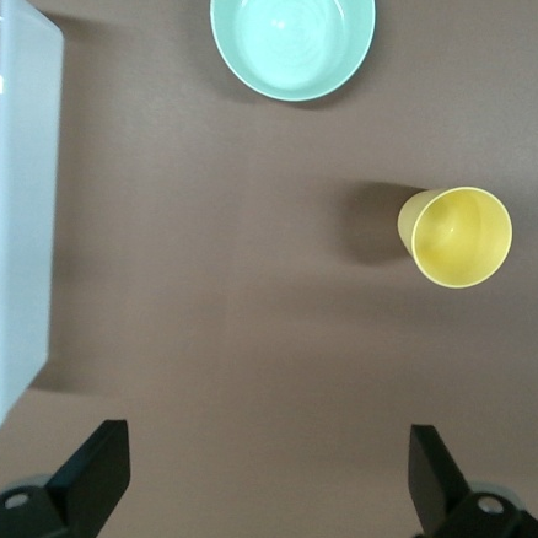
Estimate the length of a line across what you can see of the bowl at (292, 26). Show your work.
Physical size ≈ 12.0 cm
Edge pixels: (213, 36), (372, 36)
Size in pixels = 372 − 213 = 159 px
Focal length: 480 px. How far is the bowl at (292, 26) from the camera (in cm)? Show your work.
Distance from the camera = focal length × physical size ÷ size in pixels = 480 × 12.0 ÷ 159 = 36.2 cm
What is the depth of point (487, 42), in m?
0.397
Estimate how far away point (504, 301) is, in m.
0.456
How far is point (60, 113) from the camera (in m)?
0.394
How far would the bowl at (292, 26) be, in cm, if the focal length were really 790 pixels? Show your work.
Distance from the camera = focal length × physical size ÷ size in pixels = 790 × 12.0 ÷ 159 = 59.6 cm
